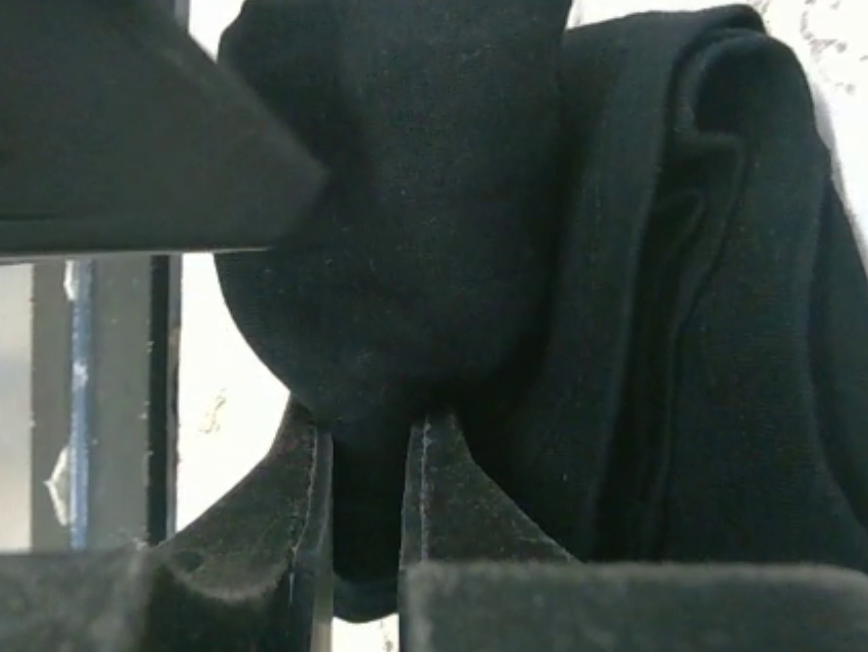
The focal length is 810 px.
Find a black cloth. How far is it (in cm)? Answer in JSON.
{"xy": [576, 239], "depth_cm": 11.9}
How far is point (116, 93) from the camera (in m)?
0.087
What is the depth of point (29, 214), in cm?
8.4
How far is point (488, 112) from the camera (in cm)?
11.0
